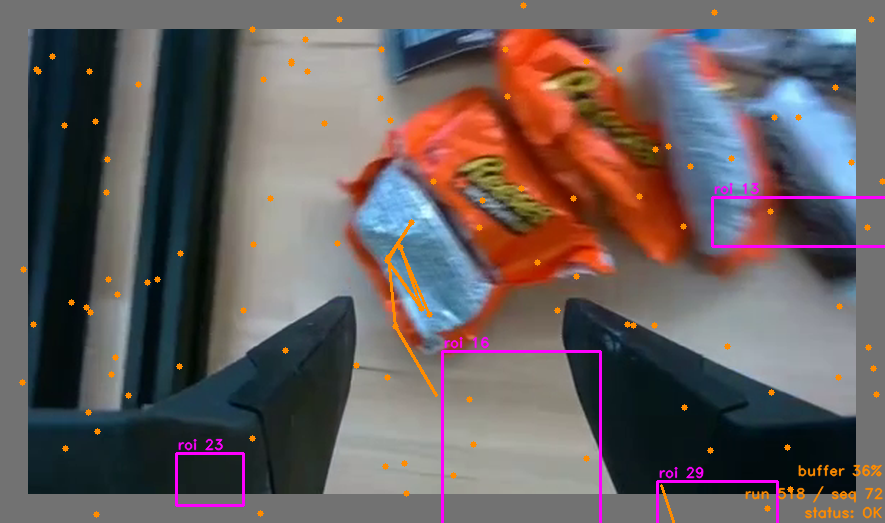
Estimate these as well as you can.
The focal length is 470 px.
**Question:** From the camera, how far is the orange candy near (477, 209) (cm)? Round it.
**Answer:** 15 centimeters

